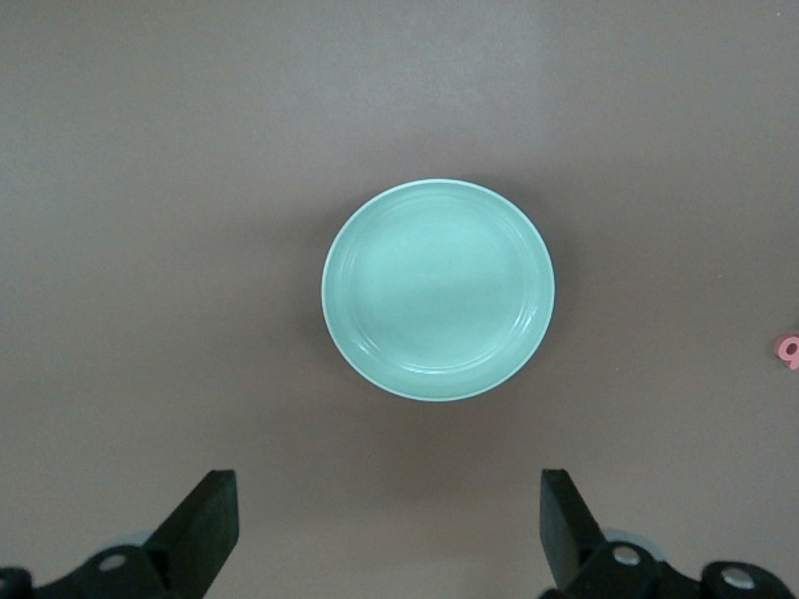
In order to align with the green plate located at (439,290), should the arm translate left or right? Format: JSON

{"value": "right"}

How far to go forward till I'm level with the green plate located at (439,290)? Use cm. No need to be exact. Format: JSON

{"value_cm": 30}

